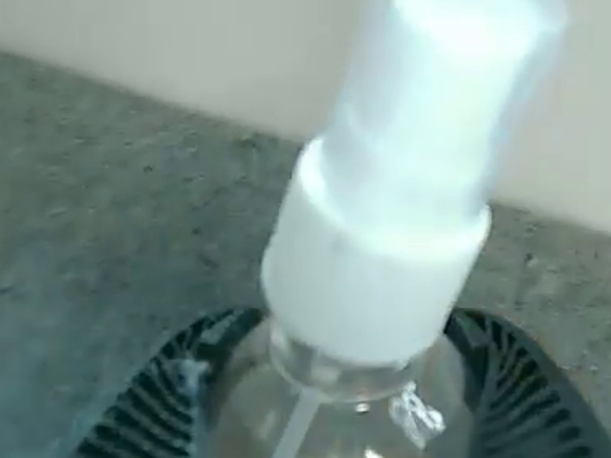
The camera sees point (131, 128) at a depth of 36.0 centimetres.
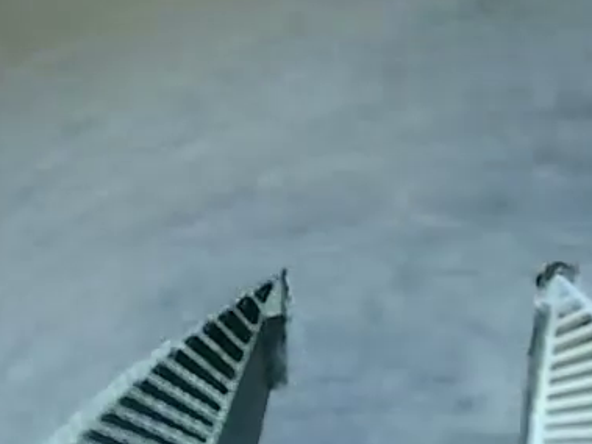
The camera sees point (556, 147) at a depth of 23.4 centimetres.
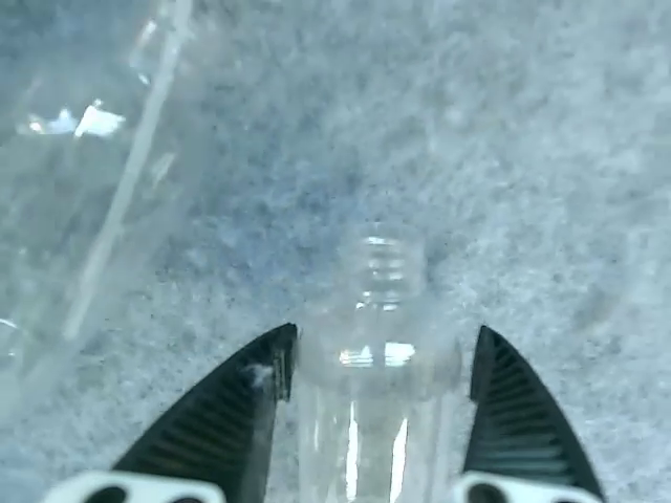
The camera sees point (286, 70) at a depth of 11.3 centimetres.
